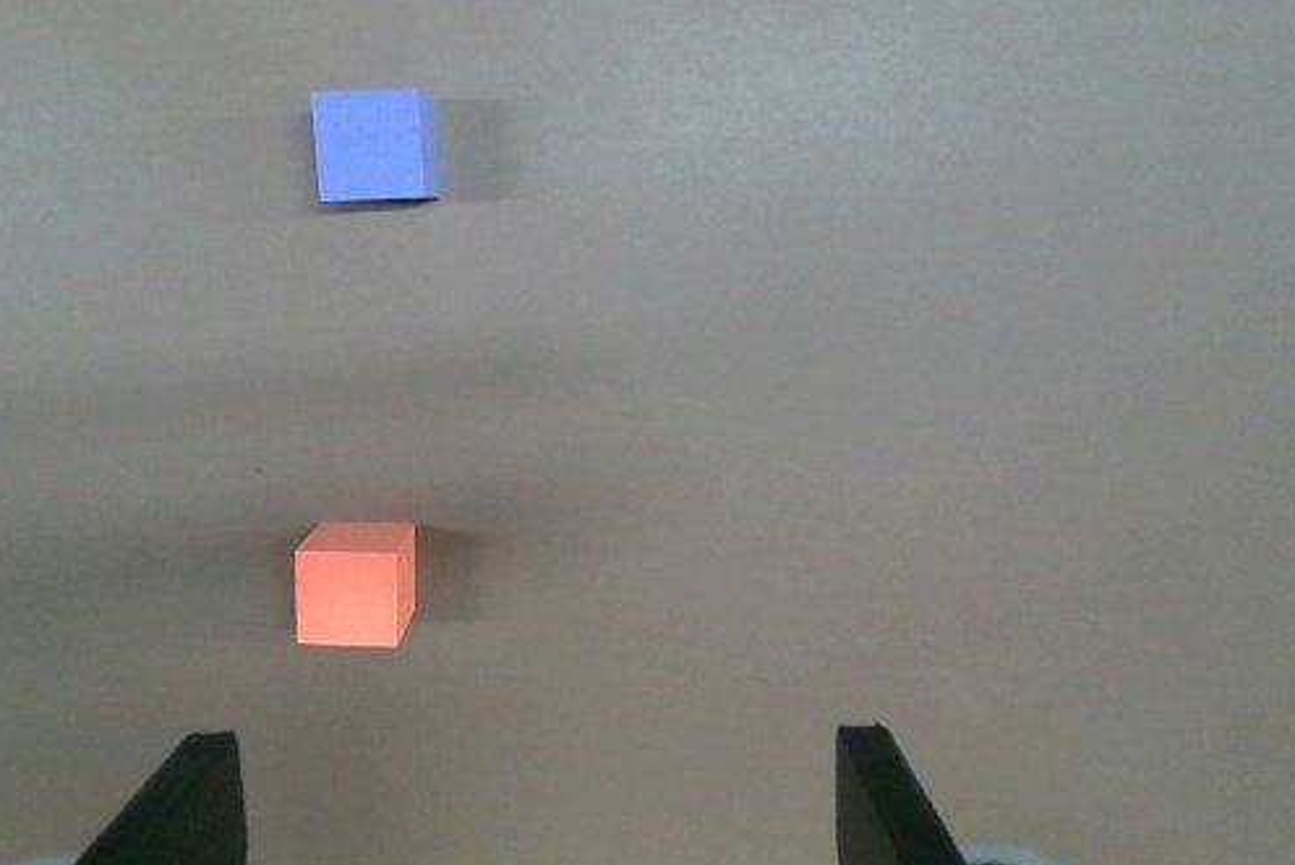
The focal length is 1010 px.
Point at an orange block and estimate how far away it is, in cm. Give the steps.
Pixel: (353, 584)
Endpoints: (293, 585), (416, 585)
Span in pixels = 416 - 293 = 123 px
Real span ≈ 7.4 cm
Distance from the camera = focal length * real span / span in pixels = 1010 * 7.4 / 123 = 60.8 cm
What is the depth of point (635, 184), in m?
0.62
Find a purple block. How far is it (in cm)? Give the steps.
Pixel: (372, 147)
Endpoints: (315, 150), (437, 143)
Span in pixels = sqrt((437 - 315)^2 + (150 - 143)^2) = 122 px
Real span ≈ 6.7 cm
Distance from the camera = focal length * real span / span in pixels = 1010 * 6.7 / 122 = 55.5 cm
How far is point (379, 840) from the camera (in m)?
0.71
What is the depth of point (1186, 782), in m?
0.70
